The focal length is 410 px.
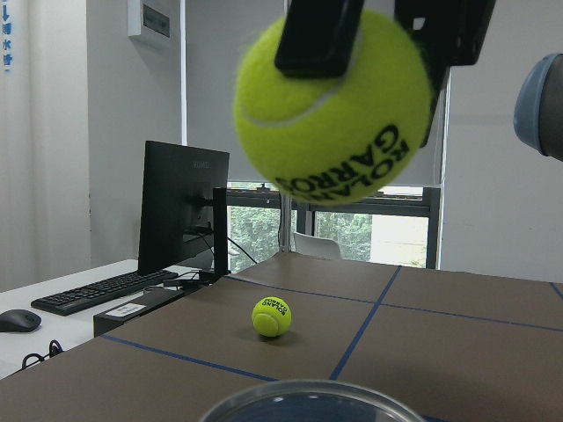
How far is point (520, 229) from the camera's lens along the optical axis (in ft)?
7.201

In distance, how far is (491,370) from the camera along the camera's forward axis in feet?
1.990

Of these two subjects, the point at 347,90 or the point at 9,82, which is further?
the point at 9,82

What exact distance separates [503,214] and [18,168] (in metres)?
2.622

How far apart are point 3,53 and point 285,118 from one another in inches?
100.16

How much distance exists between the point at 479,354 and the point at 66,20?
7.673ft

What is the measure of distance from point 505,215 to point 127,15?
93.64 inches

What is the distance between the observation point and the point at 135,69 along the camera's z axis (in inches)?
94.33

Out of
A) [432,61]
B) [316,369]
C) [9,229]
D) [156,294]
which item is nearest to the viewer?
[432,61]

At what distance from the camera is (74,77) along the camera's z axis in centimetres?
210.0

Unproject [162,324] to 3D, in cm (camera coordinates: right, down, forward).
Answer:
(-21.8, 20.5, 74.7)

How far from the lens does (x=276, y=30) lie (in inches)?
4.85

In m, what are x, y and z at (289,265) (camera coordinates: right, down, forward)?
(0.025, 0.160, 1.227)

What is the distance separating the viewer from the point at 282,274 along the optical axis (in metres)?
1.122

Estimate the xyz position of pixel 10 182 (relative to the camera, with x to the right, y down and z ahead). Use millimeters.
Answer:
(-1457, -164, 2192)

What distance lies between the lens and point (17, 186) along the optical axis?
7.202 ft

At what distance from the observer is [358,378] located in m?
0.576

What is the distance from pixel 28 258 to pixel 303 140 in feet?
8.463

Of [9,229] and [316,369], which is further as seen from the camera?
[9,229]

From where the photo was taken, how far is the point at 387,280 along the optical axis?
1.089 metres

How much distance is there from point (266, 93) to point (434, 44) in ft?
0.311

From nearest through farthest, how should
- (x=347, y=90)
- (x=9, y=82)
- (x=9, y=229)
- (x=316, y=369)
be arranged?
(x=347, y=90), (x=316, y=369), (x=9, y=82), (x=9, y=229)

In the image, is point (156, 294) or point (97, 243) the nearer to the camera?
point (156, 294)
